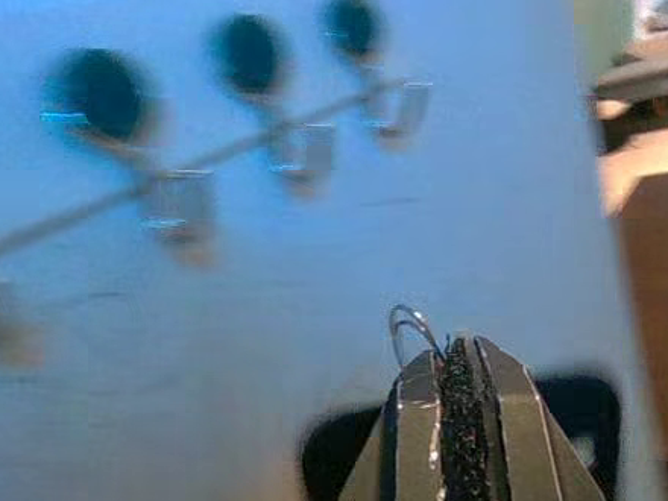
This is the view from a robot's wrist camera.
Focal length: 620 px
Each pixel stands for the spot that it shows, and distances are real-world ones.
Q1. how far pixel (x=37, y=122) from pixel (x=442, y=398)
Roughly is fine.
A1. Approx. 11 cm.

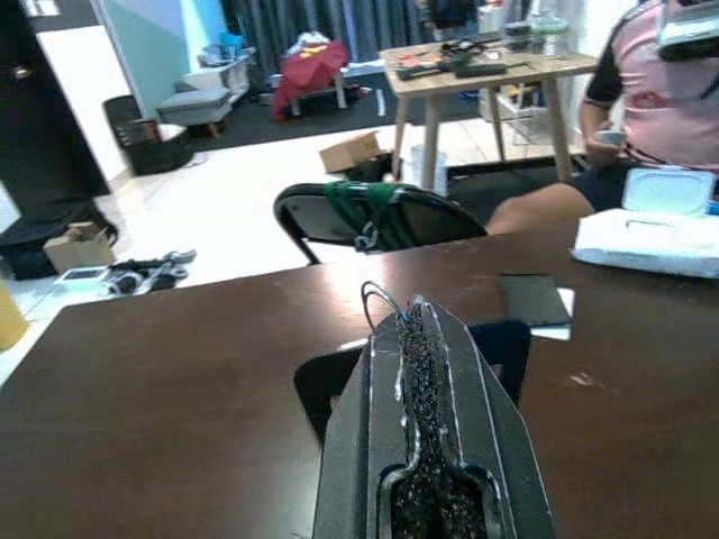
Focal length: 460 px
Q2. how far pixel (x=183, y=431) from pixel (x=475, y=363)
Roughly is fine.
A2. Approx. 39 cm.

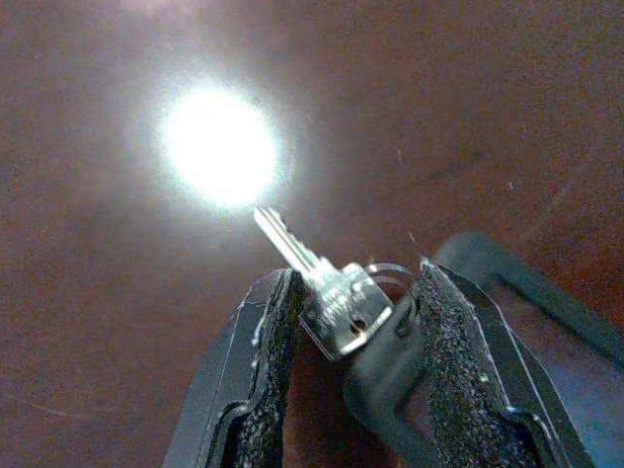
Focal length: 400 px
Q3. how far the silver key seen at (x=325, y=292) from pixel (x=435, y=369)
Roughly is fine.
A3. Approx. 4 cm.

